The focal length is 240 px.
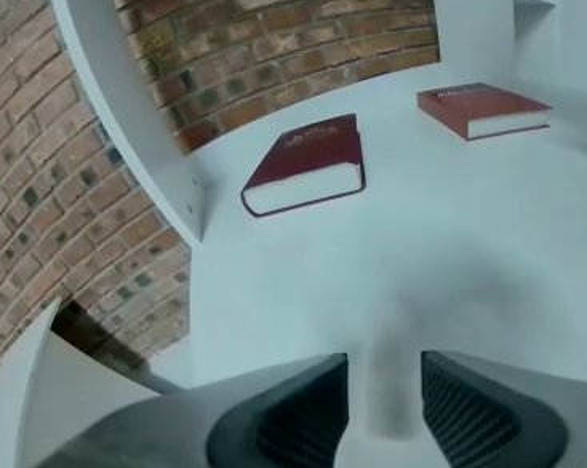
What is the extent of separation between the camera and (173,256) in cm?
66.7

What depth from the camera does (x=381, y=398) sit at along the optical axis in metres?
0.123

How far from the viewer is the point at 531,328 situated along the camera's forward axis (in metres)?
0.098

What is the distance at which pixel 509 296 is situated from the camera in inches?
4.70

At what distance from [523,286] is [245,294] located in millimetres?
241

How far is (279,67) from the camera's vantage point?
50.4 centimetres

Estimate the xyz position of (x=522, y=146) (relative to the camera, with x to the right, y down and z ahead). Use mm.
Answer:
(305, -128, 221)

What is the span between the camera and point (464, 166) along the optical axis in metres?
0.240

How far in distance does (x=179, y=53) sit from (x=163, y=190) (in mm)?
346

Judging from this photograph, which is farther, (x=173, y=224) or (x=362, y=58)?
(x=362, y=58)

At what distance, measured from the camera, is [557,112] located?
0.243 m

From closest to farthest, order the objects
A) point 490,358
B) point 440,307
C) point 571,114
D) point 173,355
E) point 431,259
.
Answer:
point 490,358 → point 440,307 → point 431,259 → point 571,114 → point 173,355

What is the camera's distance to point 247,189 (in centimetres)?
30.8

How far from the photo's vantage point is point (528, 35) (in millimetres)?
337

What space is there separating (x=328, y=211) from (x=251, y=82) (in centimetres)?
41.1

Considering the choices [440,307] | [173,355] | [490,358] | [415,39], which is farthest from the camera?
[173,355]

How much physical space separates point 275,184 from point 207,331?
0.567 ft

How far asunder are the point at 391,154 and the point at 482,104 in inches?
7.69

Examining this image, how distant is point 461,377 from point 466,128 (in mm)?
351

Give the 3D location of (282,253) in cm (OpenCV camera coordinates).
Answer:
(-1.2, 2.0, 26.0)

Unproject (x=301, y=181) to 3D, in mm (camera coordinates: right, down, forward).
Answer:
(8, -61, 281)

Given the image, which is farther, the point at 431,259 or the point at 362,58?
the point at 362,58

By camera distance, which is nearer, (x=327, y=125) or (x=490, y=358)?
(x=490, y=358)
